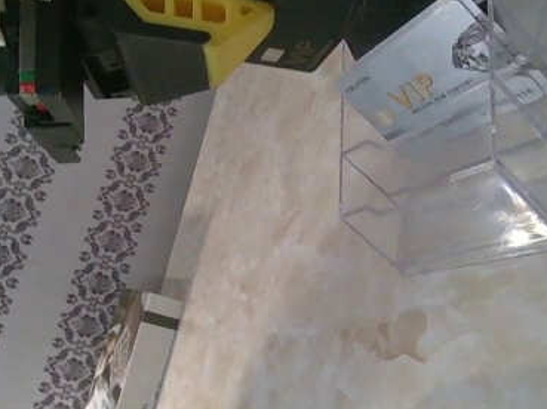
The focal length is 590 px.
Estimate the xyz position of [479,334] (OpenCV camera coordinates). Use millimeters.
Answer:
(89, 56, 245)

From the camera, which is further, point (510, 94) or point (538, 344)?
point (510, 94)

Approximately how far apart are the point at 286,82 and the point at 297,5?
13.08 inches

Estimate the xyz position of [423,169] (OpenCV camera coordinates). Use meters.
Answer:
(0.082, -0.019, 0.323)

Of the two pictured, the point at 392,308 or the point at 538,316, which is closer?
the point at 538,316

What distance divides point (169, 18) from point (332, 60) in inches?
11.29

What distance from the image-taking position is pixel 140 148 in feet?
2.764

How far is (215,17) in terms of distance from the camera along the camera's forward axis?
0.241 meters

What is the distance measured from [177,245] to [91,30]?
0.552 meters

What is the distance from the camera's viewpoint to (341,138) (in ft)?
1.391

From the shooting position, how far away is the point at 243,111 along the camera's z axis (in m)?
0.681

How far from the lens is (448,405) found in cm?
24.6

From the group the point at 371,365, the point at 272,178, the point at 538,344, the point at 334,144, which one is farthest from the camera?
the point at 272,178

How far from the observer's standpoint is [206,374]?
51.0 cm

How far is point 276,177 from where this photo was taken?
20.51 inches

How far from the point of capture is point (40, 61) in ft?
0.684

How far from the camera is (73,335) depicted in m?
0.764

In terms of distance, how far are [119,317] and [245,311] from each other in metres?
0.310

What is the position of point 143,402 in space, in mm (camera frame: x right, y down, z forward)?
(-140, 212, 610)

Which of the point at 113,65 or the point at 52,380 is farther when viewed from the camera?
the point at 52,380

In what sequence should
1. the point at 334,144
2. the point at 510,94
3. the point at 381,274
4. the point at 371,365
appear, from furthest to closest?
the point at 334,144 > the point at 381,274 > the point at 371,365 > the point at 510,94

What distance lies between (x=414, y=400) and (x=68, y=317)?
0.607m

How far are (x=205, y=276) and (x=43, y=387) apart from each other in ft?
1.013
